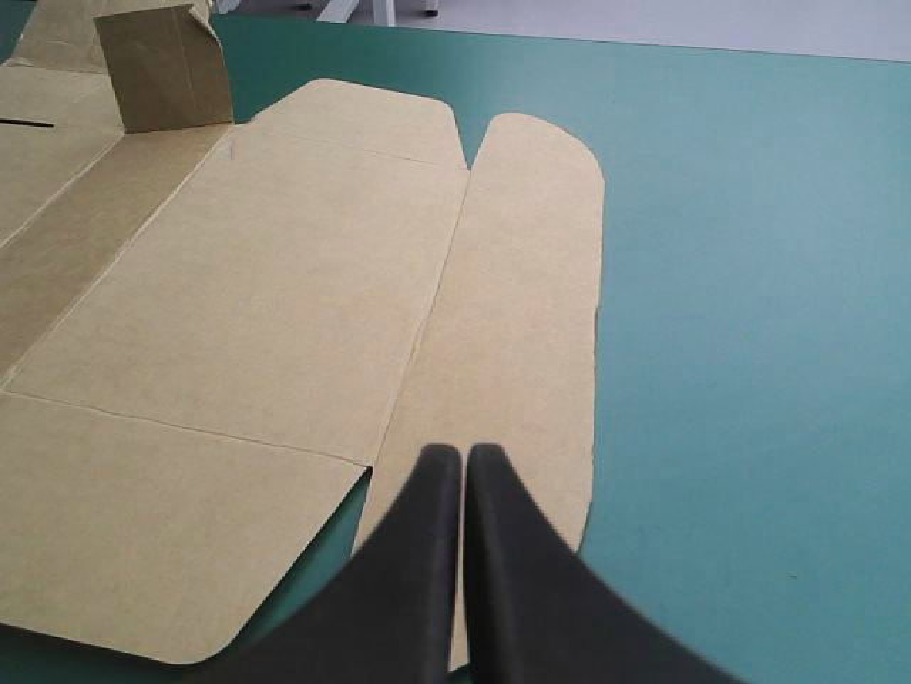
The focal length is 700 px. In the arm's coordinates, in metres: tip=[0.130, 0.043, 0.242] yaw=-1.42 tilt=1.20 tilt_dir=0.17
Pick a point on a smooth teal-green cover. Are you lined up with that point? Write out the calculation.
Smooth teal-green cover: at (750, 519)
Where the gripper would land, going straight down: below the image
Error right in the image ≈ 0.122 m
Error up in the image ≈ 0.100 m
Image right, in the arm's axes = (cos(yaw), sin(yaw)) = (cos(-1.42), sin(-1.42)) = (0.150, -0.989)
Image up, in the arm's axes = (-sin(yaw), cos(yaw)) = (0.989, 0.150)
Move = error right × image right + error up × image up = 0.122 × (0.150, -0.989) + 0.100 × (0.989, 0.150) = (0.117, -0.106) m
Goal = tip + move = (0.130, 0.043) + (0.117, -0.106) = (0.247, -0.063) m
Length of the move = √(0.117² + (-0.106)²) = 0.158 m
Lined up (within 0.02 m)? 0.158 ≥ 0.02, so no
